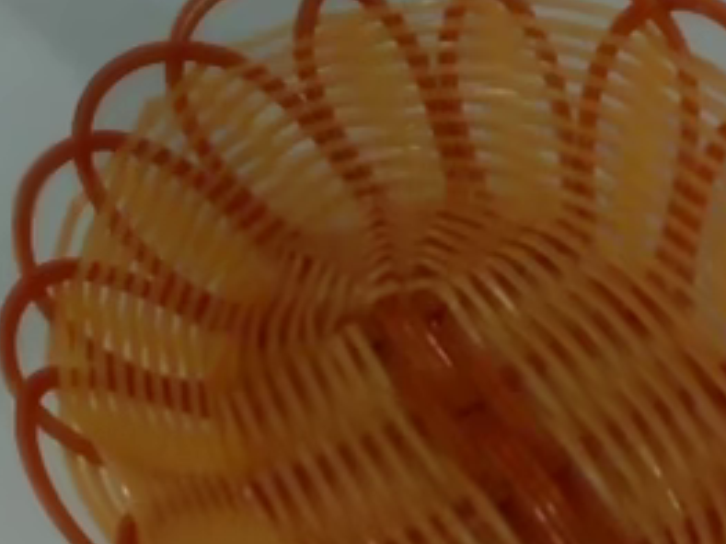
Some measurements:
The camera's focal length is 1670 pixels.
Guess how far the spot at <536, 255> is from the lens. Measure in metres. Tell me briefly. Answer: The spot at <536, 255> has a depth from the camera of 0.297 metres.
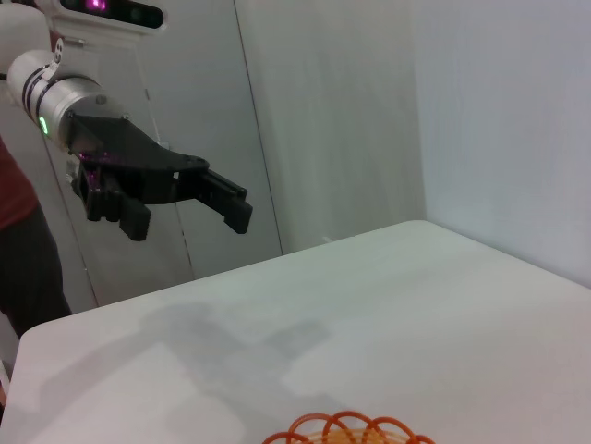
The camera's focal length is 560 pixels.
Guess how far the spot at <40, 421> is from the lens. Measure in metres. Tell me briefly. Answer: The spot at <40, 421> has a depth from the camera of 0.518 metres.
